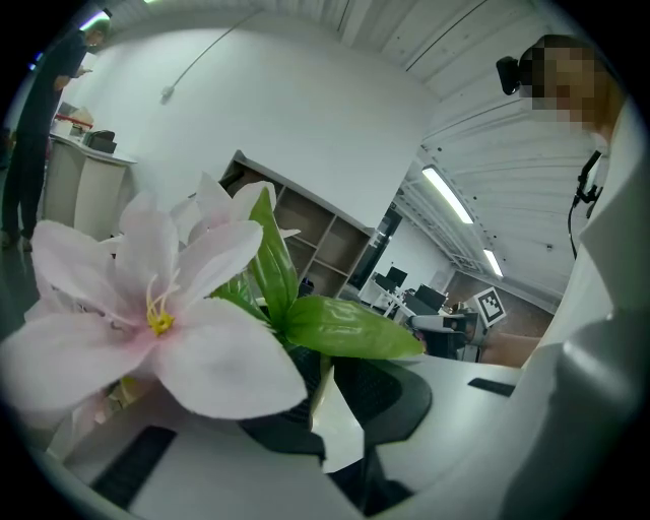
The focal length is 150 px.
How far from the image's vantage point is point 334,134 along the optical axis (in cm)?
82.8

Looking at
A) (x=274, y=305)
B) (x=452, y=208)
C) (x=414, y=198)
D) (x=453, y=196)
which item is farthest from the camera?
(x=414, y=198)

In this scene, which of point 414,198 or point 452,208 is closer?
point 452,208

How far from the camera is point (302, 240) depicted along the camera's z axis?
31.91 inches

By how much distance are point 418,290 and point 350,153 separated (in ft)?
8.99

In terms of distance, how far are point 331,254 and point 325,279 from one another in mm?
184

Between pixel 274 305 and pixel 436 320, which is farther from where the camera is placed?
pixel 436 320

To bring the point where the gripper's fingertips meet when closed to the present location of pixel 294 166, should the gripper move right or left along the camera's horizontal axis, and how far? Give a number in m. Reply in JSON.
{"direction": "left", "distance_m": 0.197}

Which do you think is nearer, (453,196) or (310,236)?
(310,236)

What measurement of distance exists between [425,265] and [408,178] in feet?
9.27

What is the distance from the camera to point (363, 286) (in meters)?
3.85

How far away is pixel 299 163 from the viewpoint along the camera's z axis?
32.94 inches

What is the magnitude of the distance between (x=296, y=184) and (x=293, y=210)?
0.515 feet

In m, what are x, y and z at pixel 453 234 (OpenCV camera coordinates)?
(3.102, -0.656, 3.054)

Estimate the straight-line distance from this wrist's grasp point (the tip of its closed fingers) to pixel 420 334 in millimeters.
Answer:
258

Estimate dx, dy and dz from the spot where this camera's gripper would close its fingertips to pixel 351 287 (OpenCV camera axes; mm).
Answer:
(672, 632, 3731)

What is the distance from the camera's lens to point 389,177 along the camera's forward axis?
38.21 inches

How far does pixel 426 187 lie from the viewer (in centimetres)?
226.1

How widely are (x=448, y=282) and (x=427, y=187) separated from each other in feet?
12.80

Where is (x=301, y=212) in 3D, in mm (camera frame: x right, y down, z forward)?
(-146, -295, 903)

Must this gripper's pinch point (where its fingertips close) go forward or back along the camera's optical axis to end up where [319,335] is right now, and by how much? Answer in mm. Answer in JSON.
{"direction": "back", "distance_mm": 33}

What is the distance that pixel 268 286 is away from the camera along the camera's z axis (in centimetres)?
9.2

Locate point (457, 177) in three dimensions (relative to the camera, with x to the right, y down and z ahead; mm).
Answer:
(1977, -1258, 1699)

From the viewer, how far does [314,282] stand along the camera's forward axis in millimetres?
1039

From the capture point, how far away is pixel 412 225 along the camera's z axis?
12.186 ft

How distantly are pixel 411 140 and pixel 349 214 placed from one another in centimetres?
83.0

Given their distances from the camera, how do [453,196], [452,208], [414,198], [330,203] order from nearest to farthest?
[330,203] → [453,196] → [452,208] → [414,198]
